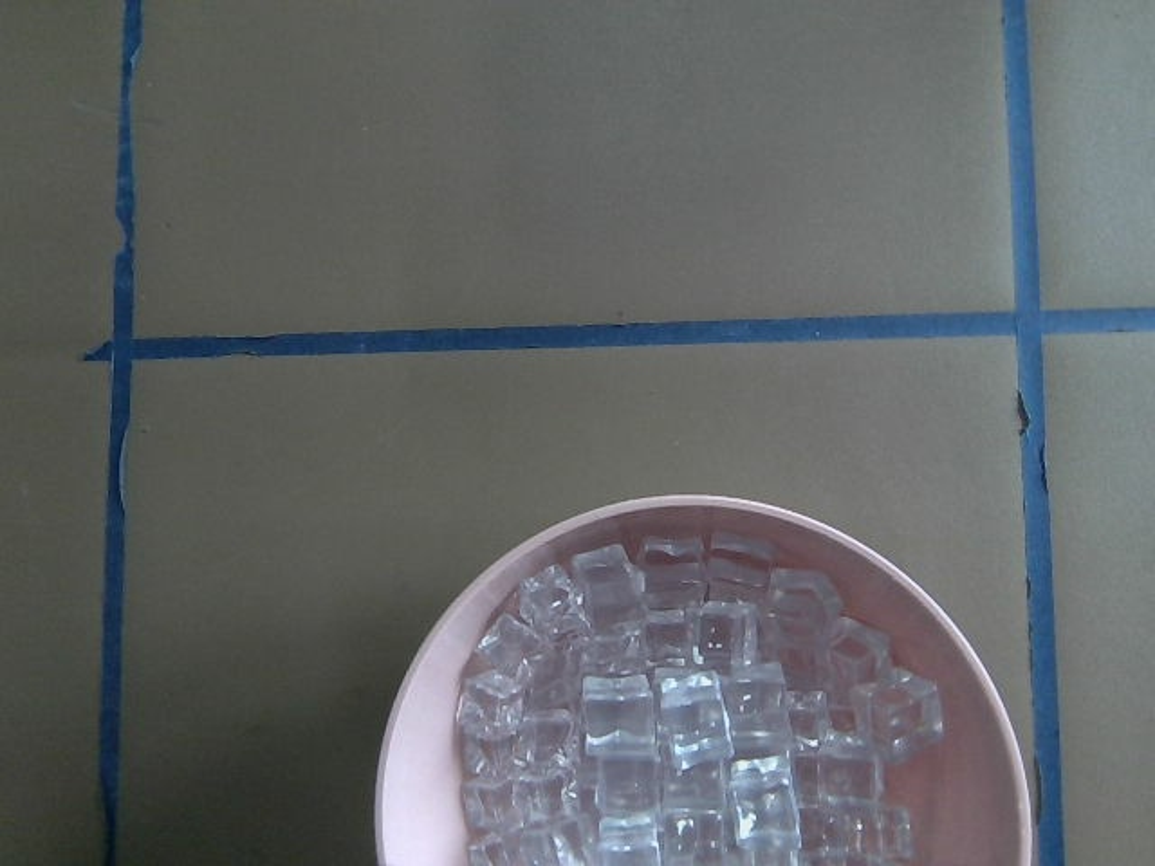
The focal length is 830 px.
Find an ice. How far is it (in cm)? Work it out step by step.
Location: (616, 702)
Edge pixels: (617, 677), (620, 753)
Apparent size = √((620 − 617)² + (753 − 677)²) = 76 px
Real size ≈ 2.6 cm
Distance from the camera = focal length × real size ÷ apparent size = 830 × 2.6 ÷ 76 = 28.4 cm
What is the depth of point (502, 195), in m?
0.38
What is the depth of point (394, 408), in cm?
37.7
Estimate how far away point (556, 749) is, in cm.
31.0
